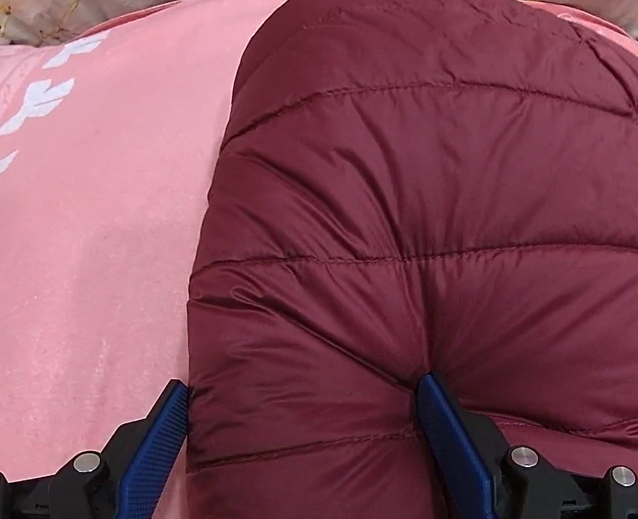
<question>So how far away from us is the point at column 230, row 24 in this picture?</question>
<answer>Maybe 40.2 centimetres.</answer>
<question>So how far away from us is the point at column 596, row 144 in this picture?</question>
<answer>Maybe 10.7 centimetres.</answer>
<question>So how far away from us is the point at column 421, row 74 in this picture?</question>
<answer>Maybe 11.8 centimetres.</answer>
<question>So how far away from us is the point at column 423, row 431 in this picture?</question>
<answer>Maybe 10.0 centimetres.</answer>
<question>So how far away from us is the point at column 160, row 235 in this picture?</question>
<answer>Maybe 19.4 centimetres.</answer>
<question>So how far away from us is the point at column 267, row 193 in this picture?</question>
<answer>Maybe 12.2 centimetres.</answer>
